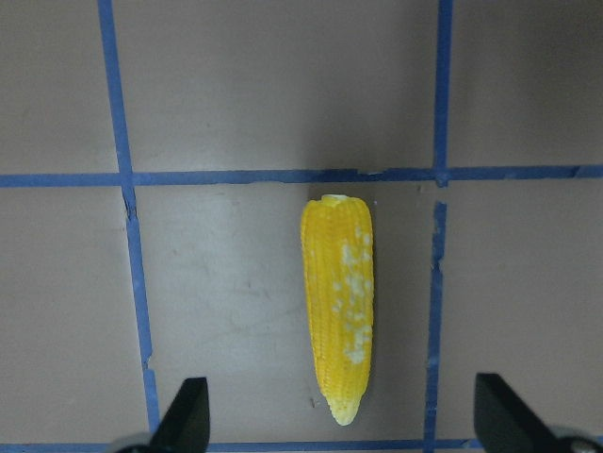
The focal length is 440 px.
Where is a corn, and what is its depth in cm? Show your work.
Pixel: (335, 222)
Edge pixels: (308, 312), (371, 307)
Apparent size = sqrt((371 - 308)^2 + (312 - 307)^2) = 63 px
Actual size ≈ 4.6 cm
Depth = focal length * actual size / apparent size = 440 * 4.6 / 63 = 32.1 cm
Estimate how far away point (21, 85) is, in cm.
31.7
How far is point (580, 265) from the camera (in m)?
0.348
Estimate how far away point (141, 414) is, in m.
0.384
